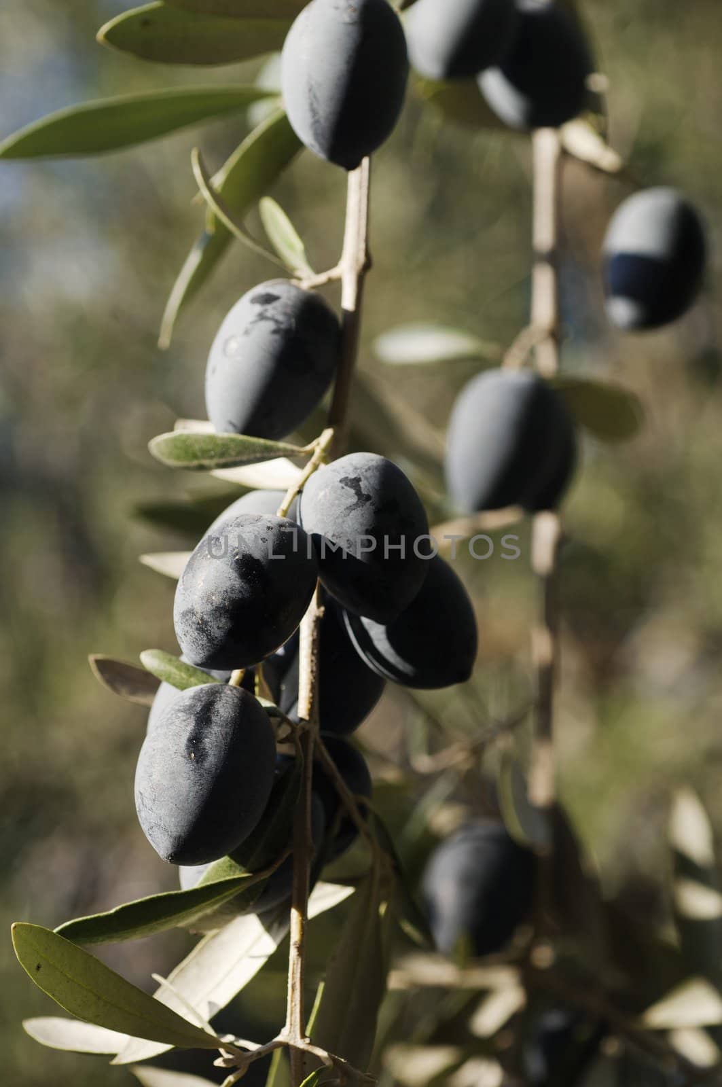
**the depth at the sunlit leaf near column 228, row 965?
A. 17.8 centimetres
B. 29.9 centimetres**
A

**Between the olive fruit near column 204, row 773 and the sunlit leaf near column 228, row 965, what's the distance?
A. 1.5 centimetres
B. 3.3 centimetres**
B

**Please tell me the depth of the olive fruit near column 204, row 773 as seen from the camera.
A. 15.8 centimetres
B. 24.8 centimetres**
A

